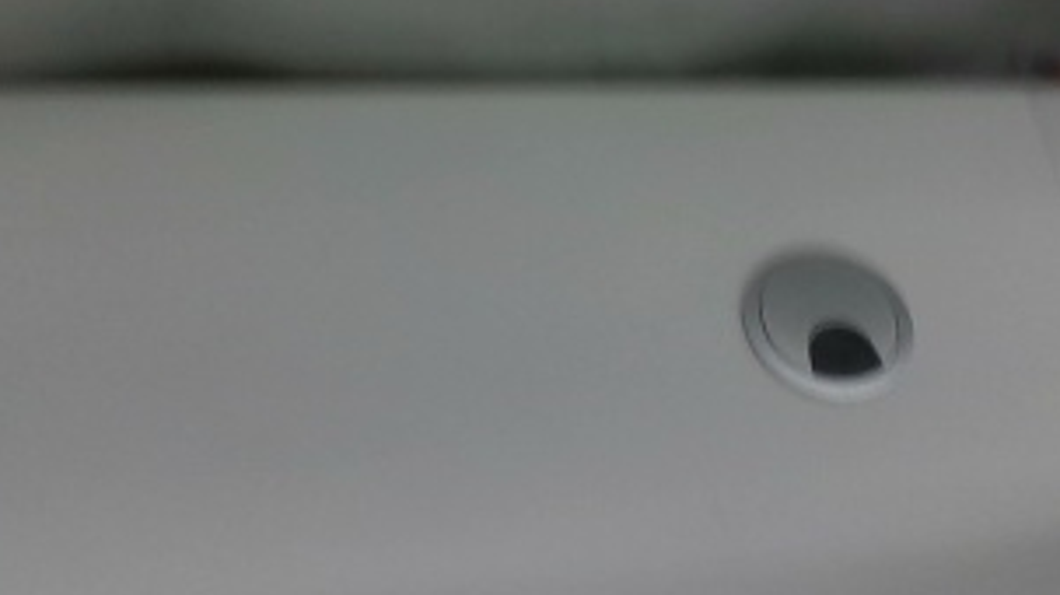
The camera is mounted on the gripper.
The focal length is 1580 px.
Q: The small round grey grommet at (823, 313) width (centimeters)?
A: The real-world width of the small round grey grommet at (823, 313) is close to 5.5 cm.
